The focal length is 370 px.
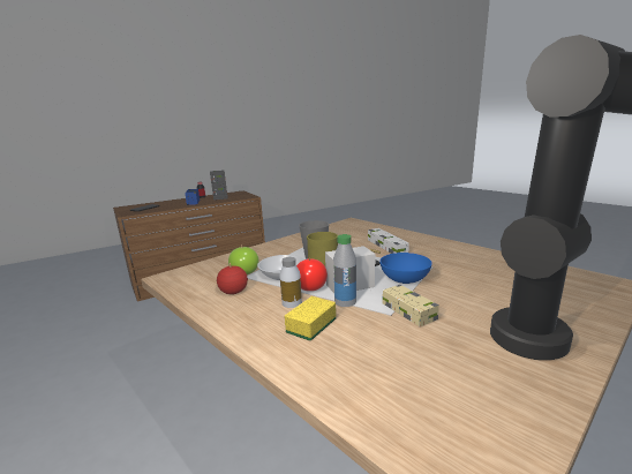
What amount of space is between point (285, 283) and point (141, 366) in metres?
1.195

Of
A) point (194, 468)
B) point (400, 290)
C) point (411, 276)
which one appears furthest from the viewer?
point (194, 468)

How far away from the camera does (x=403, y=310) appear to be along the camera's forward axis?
0.752 metres

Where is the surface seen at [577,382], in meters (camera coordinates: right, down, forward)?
(0.410, 0.228, 0.544)

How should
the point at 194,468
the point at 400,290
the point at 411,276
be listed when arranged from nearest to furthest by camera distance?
the point at 400,290 < the point at 411,276 < the point at 194,468

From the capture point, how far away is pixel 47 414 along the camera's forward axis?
140.1 cm

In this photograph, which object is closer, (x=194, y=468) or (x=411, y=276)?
(x=411, y=276)

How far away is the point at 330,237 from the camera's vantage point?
100.0cm

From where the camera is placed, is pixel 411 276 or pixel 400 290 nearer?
pixel 400 290

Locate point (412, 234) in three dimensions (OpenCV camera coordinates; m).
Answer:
(0.346, -0.007, 1.292)

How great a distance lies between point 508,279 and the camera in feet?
2.968

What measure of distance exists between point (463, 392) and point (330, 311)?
292 mm

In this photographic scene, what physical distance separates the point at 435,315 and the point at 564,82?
0.453 metres

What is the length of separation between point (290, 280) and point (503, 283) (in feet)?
1.747

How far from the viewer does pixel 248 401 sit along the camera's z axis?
54.93 inches

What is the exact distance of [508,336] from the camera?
0.619m

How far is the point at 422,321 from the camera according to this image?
71.4 centimetres

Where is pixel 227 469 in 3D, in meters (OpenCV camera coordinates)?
(-0.270, 0.719, 1.122)

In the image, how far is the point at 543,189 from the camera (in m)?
0.550

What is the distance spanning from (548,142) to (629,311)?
1.552 ft

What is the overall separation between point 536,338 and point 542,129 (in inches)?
13.53

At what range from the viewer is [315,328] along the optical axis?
69.9 centimetres
